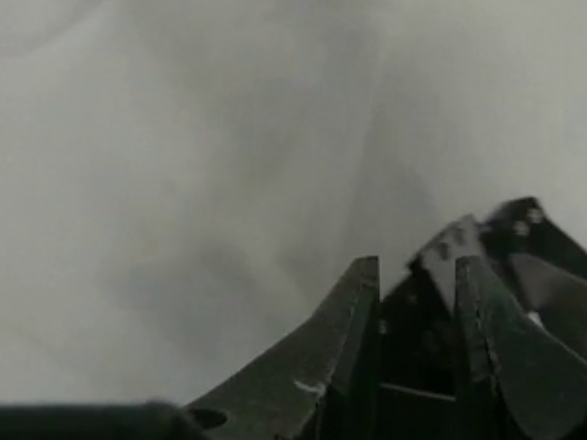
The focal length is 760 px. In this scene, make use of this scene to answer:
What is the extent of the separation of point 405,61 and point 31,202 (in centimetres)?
9.4

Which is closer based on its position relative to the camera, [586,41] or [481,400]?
[481,400]

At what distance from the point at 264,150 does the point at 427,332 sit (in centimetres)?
5.6

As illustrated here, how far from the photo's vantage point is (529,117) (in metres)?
0.17

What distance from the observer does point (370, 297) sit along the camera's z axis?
122 millimetres

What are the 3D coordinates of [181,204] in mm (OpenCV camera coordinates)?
(-25, -4, 184)

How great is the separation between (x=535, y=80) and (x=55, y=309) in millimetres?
124

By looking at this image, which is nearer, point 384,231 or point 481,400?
point 481,400

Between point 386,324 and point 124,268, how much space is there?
6.2cm

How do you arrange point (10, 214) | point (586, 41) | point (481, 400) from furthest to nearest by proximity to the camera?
1. point (10, 214)
2. point (586, 41)
3. point (481, 400)

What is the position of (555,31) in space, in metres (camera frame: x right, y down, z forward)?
(0.062, -0.045, 0.172)

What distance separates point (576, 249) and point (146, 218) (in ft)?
0.33

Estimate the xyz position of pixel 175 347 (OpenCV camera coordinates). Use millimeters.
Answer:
(-26, 29, 183)

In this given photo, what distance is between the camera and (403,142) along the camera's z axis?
0.18m

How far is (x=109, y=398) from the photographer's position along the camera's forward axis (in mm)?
185

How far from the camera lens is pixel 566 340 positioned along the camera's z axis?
0.17 metres

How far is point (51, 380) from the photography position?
18.8cm

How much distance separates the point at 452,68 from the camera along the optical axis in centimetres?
17.5

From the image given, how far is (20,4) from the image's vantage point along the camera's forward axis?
0.19 m

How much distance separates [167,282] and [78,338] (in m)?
0.02

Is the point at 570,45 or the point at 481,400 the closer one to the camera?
the point at 481,400

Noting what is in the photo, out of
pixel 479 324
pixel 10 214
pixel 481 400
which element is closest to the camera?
pixel 481 400

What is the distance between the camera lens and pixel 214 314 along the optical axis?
0.596ft
